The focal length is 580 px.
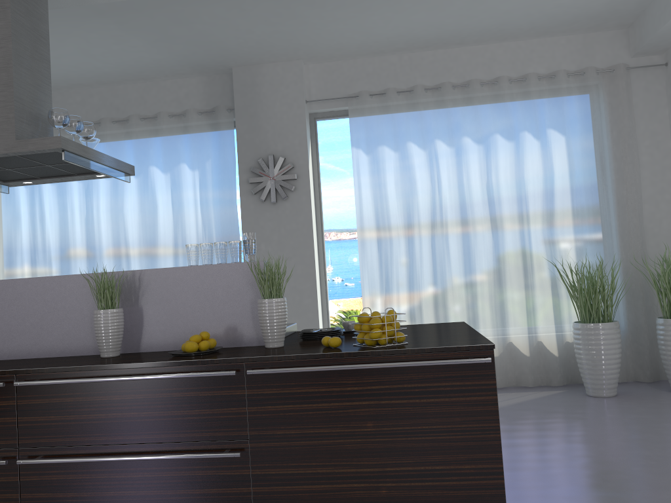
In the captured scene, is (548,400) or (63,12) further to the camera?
(548,400)

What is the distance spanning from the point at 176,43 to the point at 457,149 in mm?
2910

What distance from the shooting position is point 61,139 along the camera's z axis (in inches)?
131

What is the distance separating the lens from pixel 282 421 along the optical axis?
255 cm

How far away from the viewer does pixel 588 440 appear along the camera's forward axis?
152 inches

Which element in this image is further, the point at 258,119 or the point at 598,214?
the point at 258,119

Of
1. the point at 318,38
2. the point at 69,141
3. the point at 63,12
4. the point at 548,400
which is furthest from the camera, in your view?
the point at 318,38

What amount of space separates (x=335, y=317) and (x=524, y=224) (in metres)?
2.16

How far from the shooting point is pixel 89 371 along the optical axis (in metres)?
2.67

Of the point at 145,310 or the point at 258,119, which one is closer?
the point at 145,310

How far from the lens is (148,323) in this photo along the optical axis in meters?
3.14

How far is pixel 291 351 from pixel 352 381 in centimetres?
35

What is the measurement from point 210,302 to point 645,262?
448cm

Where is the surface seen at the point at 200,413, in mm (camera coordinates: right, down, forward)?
(-605, 726, 2600)

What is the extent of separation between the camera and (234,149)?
621cm

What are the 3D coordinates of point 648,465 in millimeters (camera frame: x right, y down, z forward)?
(1785, 1220, 3314)

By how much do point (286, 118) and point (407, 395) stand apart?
4168mm

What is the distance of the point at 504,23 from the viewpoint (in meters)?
5.50

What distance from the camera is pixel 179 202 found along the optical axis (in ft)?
20.5

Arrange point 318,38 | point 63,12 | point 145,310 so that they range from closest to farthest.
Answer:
point 145,310
point 63,12
point 318,38

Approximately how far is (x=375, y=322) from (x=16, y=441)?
1754 mm

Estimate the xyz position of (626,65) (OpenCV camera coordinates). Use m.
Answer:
(2.87, -1.83, 5.73)

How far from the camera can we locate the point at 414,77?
6067 millimetres
